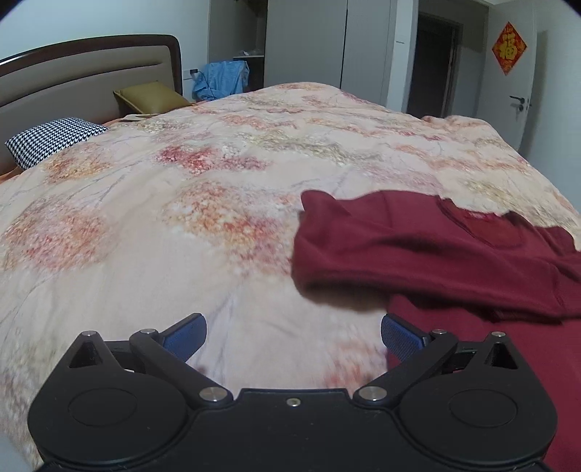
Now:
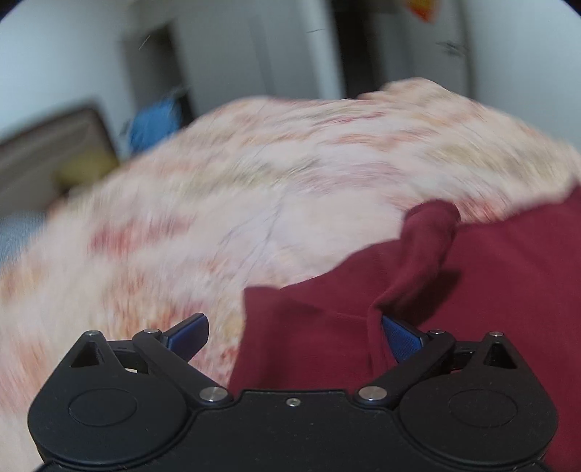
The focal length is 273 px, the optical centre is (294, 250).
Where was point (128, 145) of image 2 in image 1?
[191, 91]
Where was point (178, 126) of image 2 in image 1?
[244, 91]
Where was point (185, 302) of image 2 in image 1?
[259, 218]
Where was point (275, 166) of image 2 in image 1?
[342, 149]
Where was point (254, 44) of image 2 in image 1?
[339, 35]
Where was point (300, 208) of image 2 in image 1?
[360, 185]
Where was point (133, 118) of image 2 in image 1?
[201, 68]
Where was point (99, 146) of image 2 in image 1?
[166, 80]
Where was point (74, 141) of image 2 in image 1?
[145, 67]
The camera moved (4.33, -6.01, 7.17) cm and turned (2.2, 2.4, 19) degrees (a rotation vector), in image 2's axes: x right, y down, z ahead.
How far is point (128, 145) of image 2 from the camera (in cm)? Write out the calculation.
Match in image 1: (191, 91)
Lens distortion: too large to triangulate
Estimated depth ≈ 203.6 cm
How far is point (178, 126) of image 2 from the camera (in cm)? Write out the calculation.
Match in image 1: (244, 91)
Lens distortion: too large to triangulate
Estimated depth ≈ 217.4 cm
